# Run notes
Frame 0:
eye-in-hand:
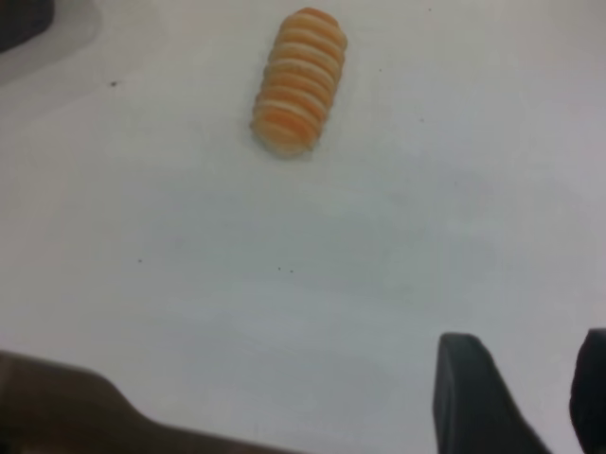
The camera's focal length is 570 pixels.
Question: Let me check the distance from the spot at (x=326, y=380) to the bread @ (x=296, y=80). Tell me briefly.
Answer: 244 mm

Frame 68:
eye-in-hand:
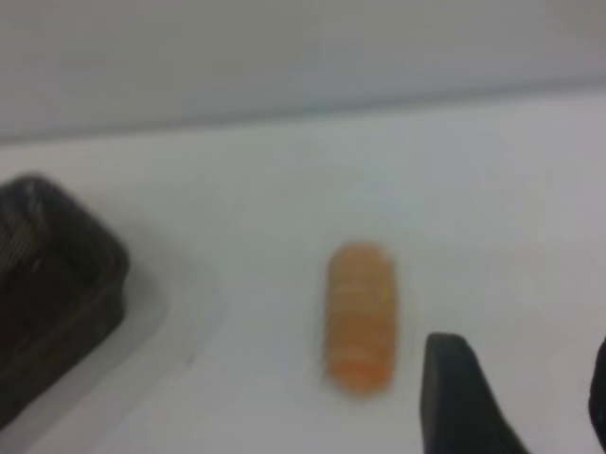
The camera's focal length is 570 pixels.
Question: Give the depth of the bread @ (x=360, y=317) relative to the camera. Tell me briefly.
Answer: The camera is 479 mm from the bread @ (x=360, y=317).

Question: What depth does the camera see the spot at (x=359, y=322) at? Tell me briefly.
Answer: 477 mm from the camera.

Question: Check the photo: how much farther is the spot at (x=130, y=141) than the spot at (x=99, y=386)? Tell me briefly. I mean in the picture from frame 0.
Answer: 83 mm, approximately.

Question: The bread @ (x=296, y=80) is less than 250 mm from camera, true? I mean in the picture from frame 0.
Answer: Nope

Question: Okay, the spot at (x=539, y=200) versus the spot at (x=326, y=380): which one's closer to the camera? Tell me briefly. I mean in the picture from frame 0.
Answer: I'd say the spot at (x=326, y=380).

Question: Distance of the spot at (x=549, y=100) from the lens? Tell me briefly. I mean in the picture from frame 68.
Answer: 640 mm, roughly.

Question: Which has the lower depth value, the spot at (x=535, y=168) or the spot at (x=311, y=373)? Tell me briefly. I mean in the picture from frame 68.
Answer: Pretty sure it's the spot at (x=311, y=373).

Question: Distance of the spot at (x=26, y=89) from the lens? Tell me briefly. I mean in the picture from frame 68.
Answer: Roughly 658 mm.

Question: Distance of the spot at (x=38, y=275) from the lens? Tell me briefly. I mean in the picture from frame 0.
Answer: The spot at (x=38, y=275) sits about 434 mm away.

